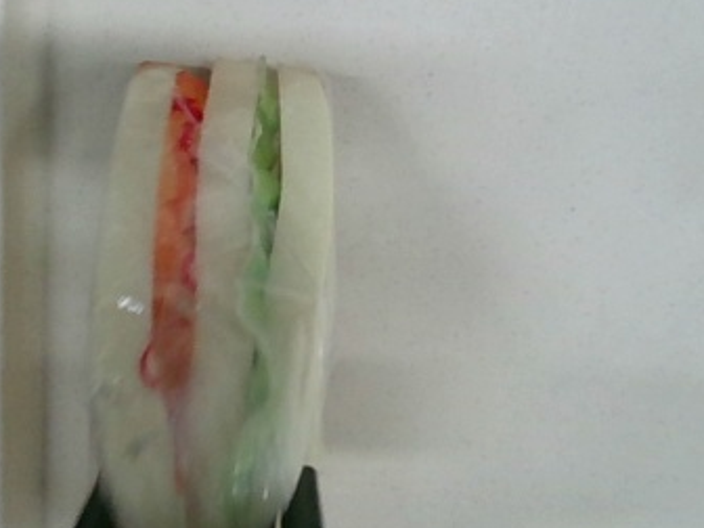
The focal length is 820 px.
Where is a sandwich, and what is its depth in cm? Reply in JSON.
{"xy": [210, 315], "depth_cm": 14.4}
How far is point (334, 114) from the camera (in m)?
0.218
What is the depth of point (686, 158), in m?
0.218
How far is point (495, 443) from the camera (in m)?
0.240
